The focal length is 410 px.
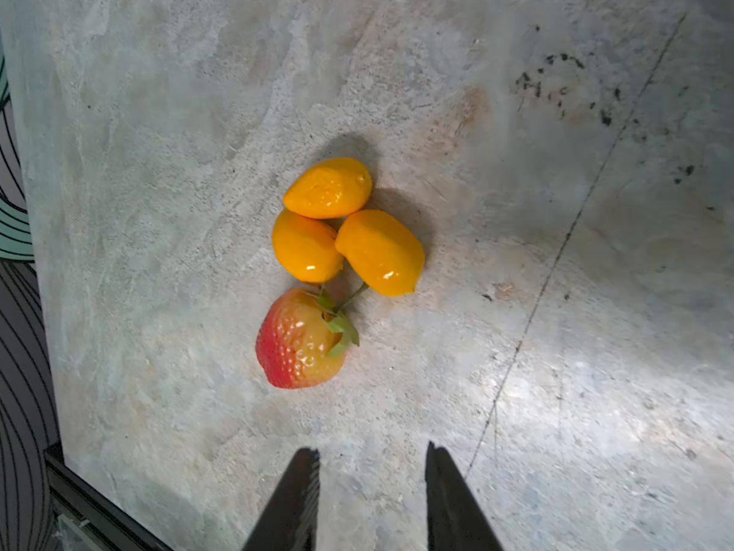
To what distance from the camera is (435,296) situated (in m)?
0.164

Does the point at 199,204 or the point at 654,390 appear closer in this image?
the point at 654,390

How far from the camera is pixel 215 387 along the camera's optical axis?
0.265m

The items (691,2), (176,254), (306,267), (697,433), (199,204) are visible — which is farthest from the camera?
(176,254)

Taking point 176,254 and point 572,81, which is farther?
point 176,254

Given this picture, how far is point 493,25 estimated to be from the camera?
131 millimetres

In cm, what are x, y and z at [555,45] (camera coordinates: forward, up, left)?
(12.3, 6.8, -5.9)

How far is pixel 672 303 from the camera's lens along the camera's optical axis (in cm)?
12.2

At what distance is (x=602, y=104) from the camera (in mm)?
119

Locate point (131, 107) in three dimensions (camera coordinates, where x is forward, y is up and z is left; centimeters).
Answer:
(26.2, 10.4, 15.5)

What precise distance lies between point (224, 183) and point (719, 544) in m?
0.240

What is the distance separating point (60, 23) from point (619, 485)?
1.401 feet

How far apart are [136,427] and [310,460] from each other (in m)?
0.308

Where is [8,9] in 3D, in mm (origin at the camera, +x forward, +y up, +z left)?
(341, 219, 315)

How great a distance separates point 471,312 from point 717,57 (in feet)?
0.331

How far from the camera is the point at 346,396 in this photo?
0.664 ft

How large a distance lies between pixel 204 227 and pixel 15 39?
0.288 metres

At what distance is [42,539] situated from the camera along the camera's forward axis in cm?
48.2

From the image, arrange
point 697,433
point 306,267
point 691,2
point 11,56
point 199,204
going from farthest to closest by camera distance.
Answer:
point 11,56 → point 199,204 → point 306,267 → point 697,433 → point 691,2

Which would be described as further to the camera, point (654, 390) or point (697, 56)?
point (654, 390)

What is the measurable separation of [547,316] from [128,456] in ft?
1.177

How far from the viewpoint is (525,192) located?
13.7 centimetres

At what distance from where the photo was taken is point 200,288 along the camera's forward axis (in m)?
0.254
